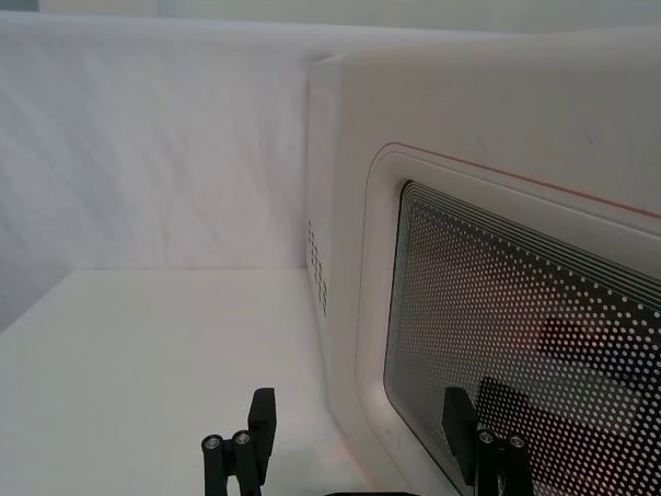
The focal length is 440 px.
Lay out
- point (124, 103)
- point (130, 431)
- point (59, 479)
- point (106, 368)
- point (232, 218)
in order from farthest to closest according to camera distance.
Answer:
point (232, 218) > point (124, 103) > point (106, 368) > point (130, 431) > point (59, 479)

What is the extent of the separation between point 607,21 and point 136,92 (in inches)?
25.31

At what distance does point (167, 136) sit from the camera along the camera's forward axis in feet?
1.663

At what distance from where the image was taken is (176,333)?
0.423 m

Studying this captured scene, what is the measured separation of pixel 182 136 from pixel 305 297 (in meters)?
0.237

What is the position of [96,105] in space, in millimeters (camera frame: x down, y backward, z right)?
(-160, -487, -262)

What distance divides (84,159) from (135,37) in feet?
0.494

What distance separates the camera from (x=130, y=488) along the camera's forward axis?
0.257 meters

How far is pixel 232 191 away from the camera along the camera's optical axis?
540 millimetres

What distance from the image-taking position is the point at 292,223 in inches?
22.17

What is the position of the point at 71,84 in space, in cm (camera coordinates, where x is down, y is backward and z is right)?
(-17.9, -47.6, -28.3)

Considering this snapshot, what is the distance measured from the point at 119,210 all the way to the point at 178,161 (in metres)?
0.099

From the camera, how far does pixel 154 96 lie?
0.489 m

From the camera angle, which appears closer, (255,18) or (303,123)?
(303,123)

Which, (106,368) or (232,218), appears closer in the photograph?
(106,368)

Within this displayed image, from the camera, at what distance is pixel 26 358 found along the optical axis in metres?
0.379

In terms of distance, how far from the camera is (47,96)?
47.9 centimetres

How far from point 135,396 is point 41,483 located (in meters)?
0.083

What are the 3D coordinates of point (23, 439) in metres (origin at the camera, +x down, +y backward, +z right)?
(0.130, -0.292, -0.208)

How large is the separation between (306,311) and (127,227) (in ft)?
0.845

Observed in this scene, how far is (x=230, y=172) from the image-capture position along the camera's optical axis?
0.530 metres

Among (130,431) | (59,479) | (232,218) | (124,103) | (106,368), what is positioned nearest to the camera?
(59,479)

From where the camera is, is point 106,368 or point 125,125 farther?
point 125,125
